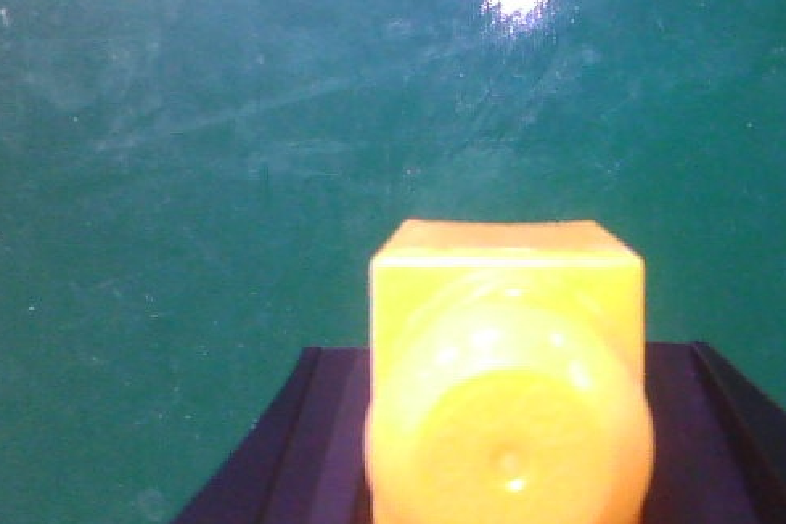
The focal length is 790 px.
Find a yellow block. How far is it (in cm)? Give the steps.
Pixel: (510, 447)
Endpoints: (370, 412), (648, 412)
Size in pixels = 648 - 370 = 278 px
Real size: about 2.9 cm
Depth = focal length * real size / size in pixels = 790 * 2.9 / 278 = 8.2 cm
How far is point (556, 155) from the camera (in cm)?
23.7
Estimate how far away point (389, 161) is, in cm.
23.5
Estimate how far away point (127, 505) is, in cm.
22.4
